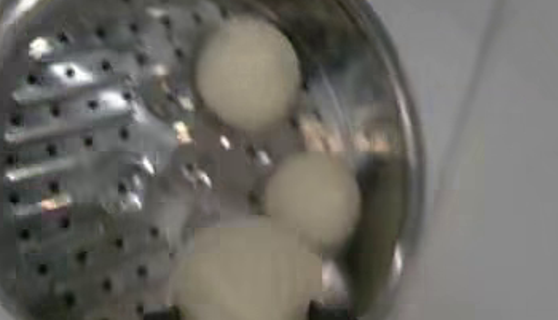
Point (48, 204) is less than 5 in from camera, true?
No.

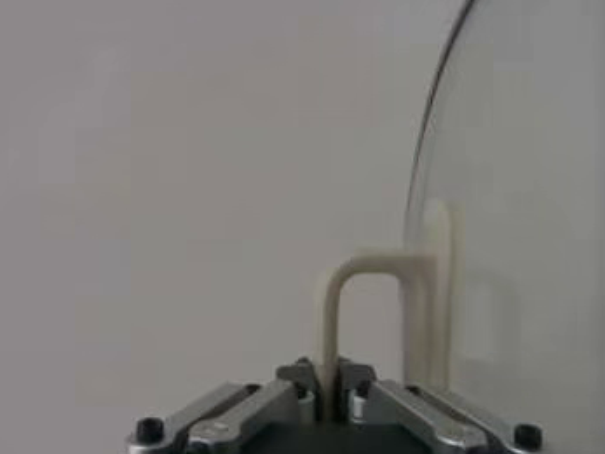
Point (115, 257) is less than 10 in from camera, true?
No.

